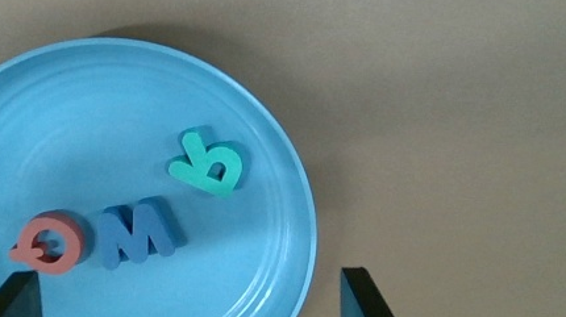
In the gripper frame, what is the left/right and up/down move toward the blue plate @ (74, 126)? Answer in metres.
left 0.065 m and up 0.030 m
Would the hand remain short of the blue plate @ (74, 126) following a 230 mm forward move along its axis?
nope
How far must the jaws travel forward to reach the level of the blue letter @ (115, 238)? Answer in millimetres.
95 mm
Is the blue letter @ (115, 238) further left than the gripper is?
yep
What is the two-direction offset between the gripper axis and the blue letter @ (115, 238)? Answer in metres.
left 0.045 m and down 0.028 m
